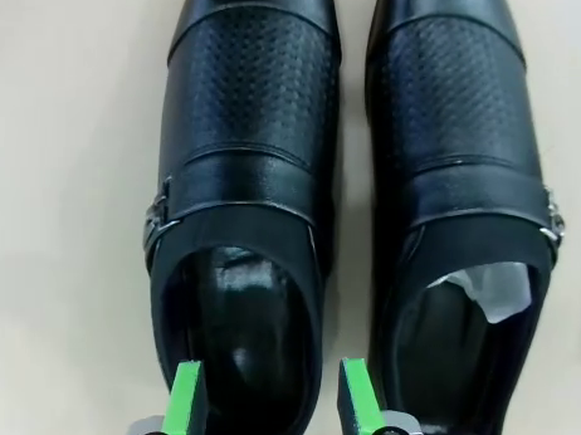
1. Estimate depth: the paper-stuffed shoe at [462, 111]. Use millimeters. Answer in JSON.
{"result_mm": 174}
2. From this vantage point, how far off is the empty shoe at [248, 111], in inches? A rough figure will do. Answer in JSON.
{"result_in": 7}
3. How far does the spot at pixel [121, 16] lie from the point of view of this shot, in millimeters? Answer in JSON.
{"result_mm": 231}
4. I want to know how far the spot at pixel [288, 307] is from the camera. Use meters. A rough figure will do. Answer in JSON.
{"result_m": 0.16}
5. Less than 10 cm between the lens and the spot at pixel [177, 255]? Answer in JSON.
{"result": false}
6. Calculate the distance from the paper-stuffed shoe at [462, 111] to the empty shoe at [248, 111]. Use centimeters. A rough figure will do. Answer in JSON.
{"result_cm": 9}
